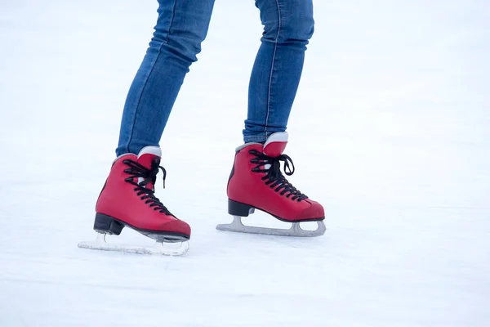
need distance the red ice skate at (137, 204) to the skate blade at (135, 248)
Around 0.1m.
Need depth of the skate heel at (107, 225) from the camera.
Around 2.6m.
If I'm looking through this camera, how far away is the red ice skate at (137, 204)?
Around 2.6m.
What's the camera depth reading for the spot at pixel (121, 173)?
Around 2.6m.
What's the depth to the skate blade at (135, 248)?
Around 2.5m.
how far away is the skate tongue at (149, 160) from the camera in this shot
Around 2.6m.
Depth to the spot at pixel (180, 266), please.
Around 2.4m.
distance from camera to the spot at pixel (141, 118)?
Around 2.6m.
